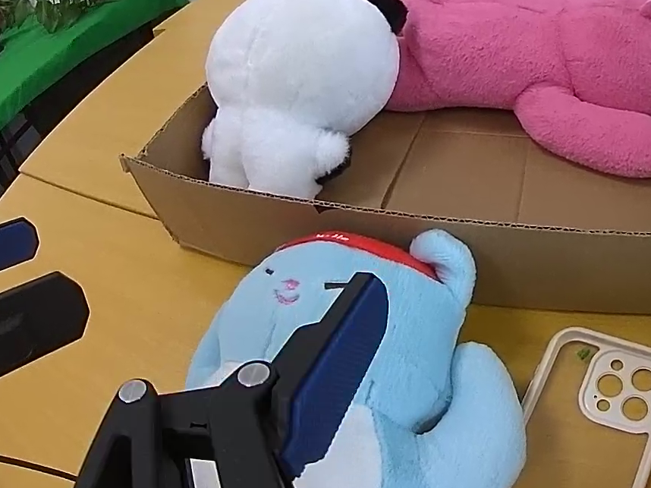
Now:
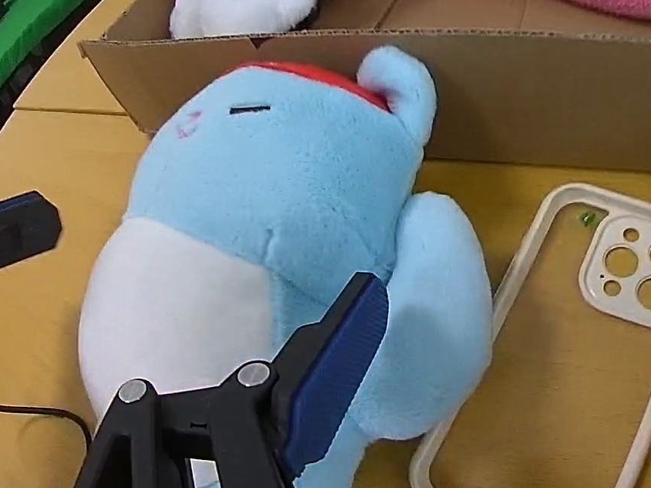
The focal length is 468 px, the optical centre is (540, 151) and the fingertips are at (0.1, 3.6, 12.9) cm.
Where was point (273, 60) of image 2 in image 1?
[342, 233]
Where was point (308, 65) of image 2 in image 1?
[371, 240]
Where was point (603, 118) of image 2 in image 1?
[598, 282]
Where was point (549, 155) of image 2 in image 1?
[553, 303]
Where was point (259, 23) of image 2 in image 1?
[299, 169]
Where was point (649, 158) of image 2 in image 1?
[631, 305]
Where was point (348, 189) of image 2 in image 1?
[420, 348]
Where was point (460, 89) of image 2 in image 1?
[489, 260]
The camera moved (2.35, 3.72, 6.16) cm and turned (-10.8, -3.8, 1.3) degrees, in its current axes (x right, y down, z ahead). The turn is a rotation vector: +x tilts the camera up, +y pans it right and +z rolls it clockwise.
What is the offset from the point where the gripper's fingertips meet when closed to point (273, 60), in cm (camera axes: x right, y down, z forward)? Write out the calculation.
In image 1: (342, 233)
Lens distortion: too large to triangulate
Estimated depth ≈ 18.0 cm
Right of the camera ≈ -11.8 cm
Down from the camera ≈ -4.0 cm
From the fingertips = (right, down, depth) - fingertips = (-11.8, -4.0, 18.0) - (0.1, 3.6, 12.9) = (-11.9, -7.6, 5.1) cm
Is that point where the fingertips would close? no
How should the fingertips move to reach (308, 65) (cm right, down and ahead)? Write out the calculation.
In image 1: (371, 240)
Lens distortion: too large to triangulate
Estimated depth ≈ 16.6 cm
Right of the camera ≈ -9.1 cm
Down from the camera ≈ -3.4 cm
From the fingertips = (right, down, depth) - fingertips = (-9.1, -3.4, 16.6) - (0.1, 3.6, 12.9) = (-9.2, -7.0, 3.7) cm
Is that point where the fingertips would close? no
